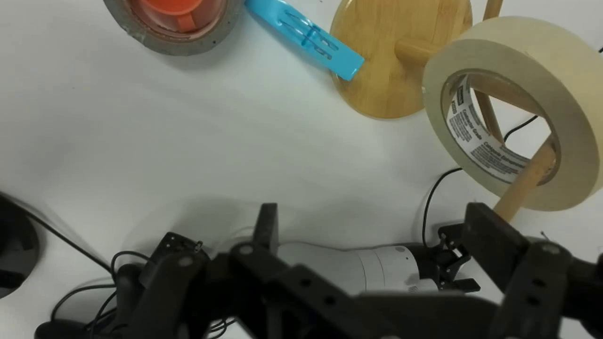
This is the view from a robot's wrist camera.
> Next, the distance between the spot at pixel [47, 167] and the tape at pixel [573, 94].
42.3 cm
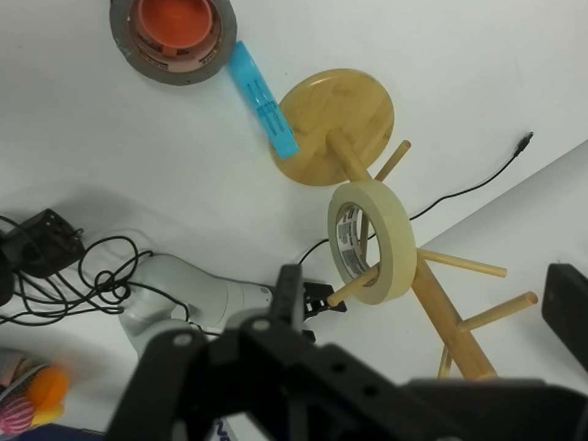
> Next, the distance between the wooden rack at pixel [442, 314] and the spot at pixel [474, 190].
43.4 cm
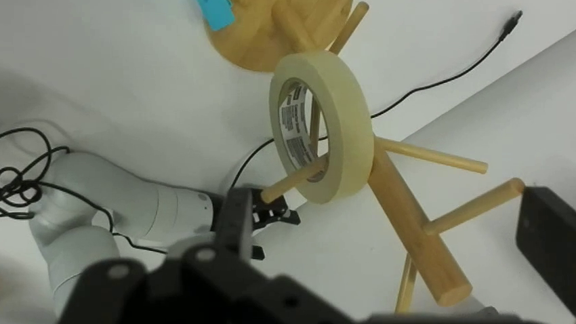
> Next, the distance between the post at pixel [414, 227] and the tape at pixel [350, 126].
7.7 cm
